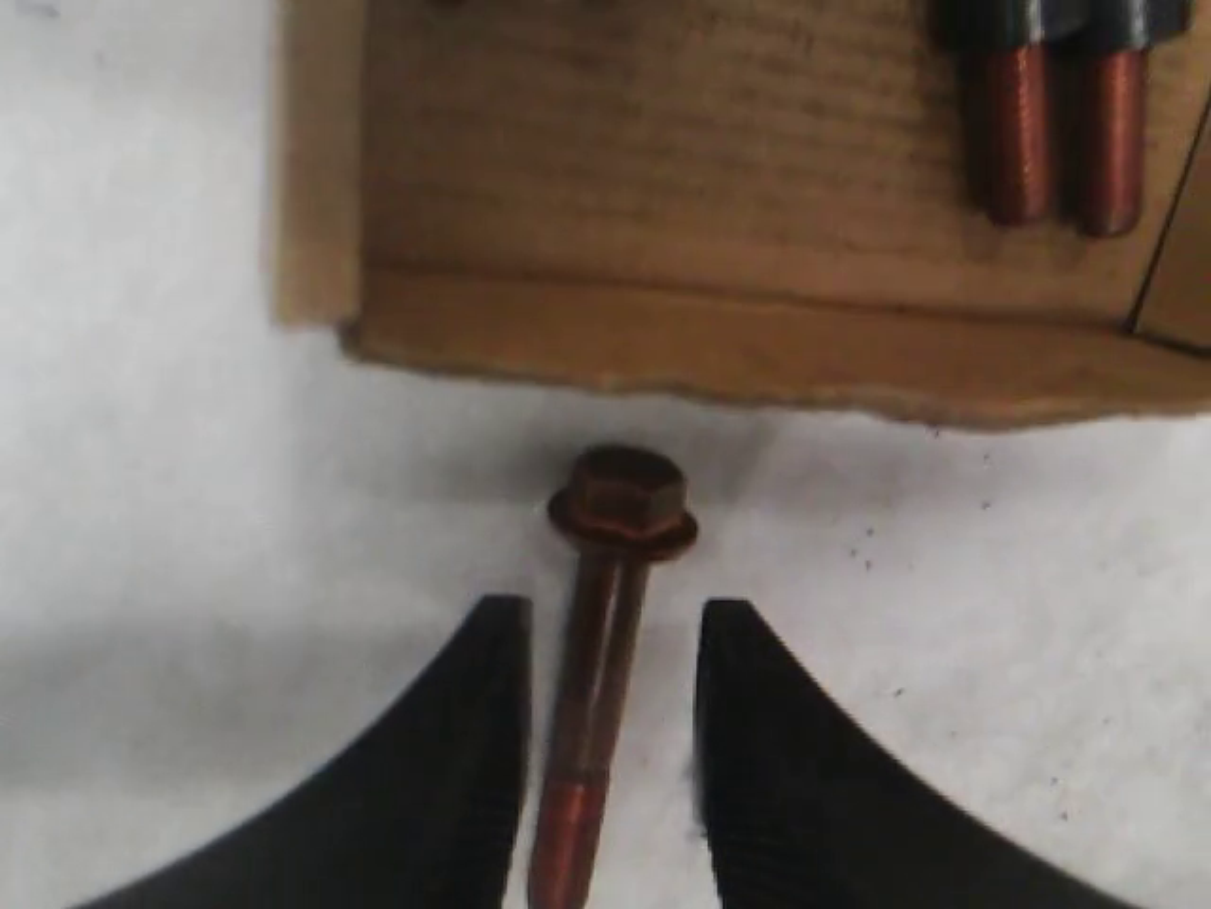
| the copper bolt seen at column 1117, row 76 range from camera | 5.2 in |
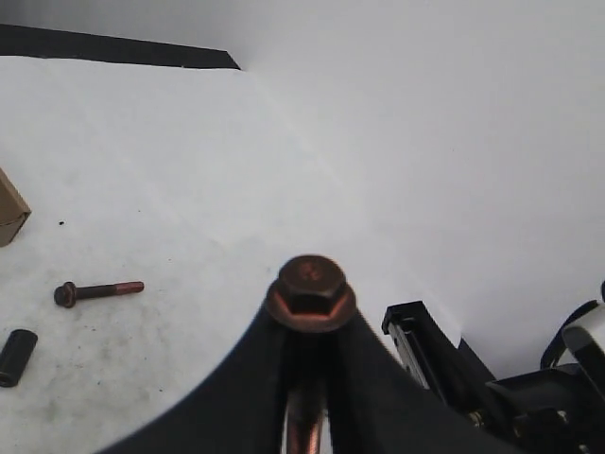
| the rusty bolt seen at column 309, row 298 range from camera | 3.7 in |
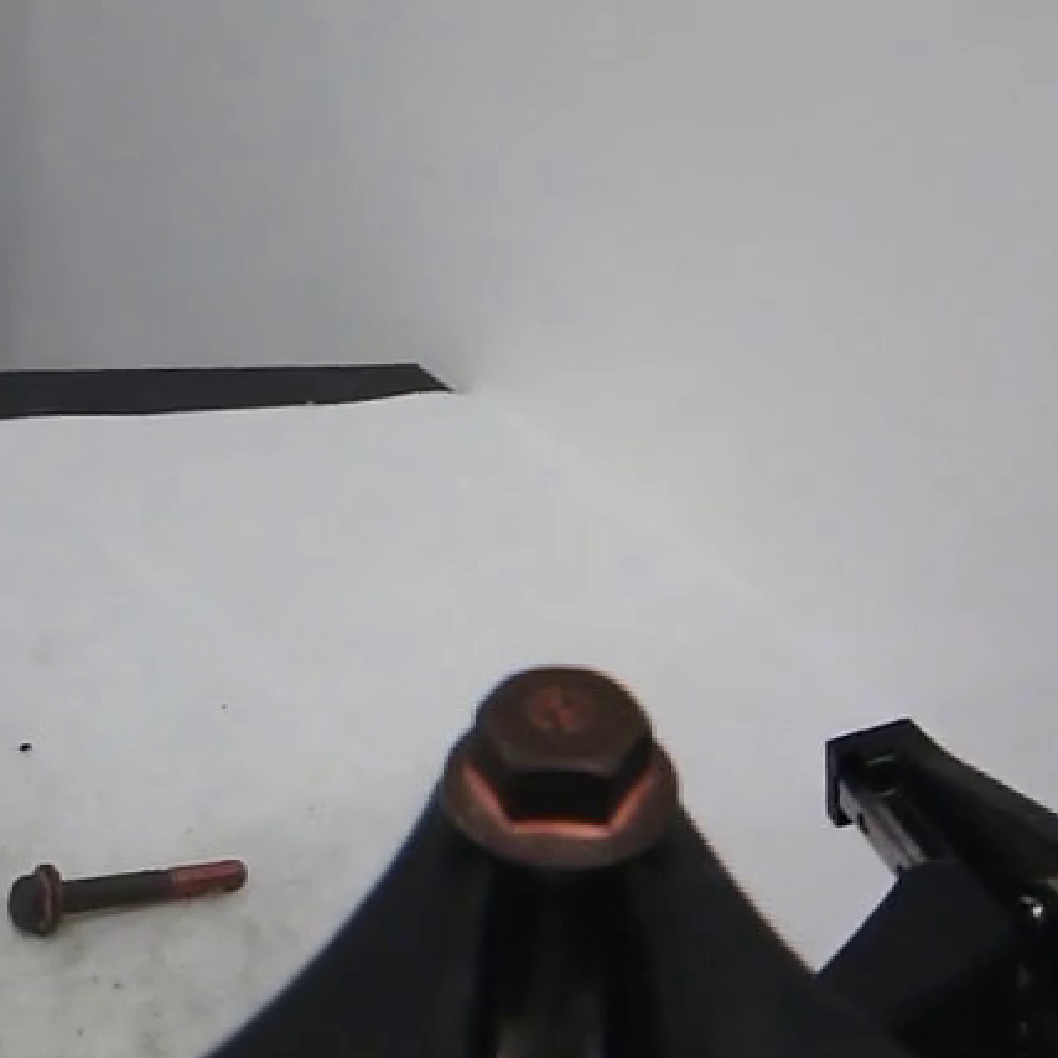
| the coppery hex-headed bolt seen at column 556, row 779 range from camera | 3.7 in |
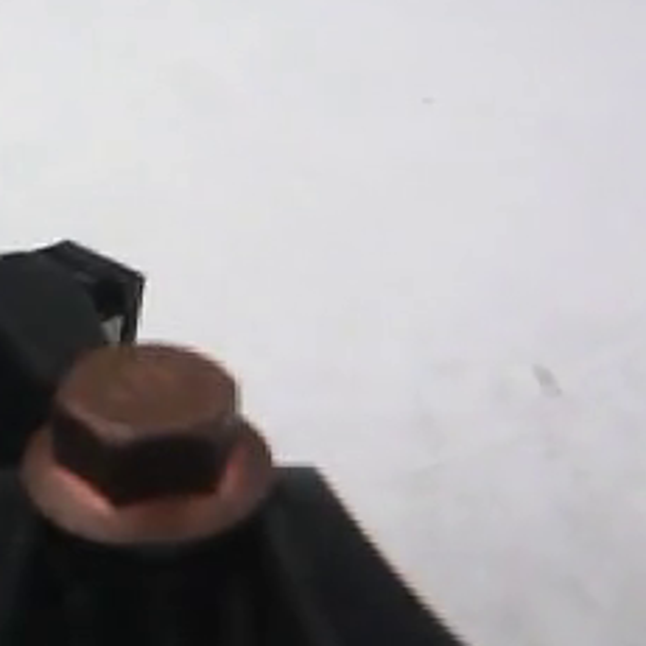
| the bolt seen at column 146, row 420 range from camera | 4.1 in |
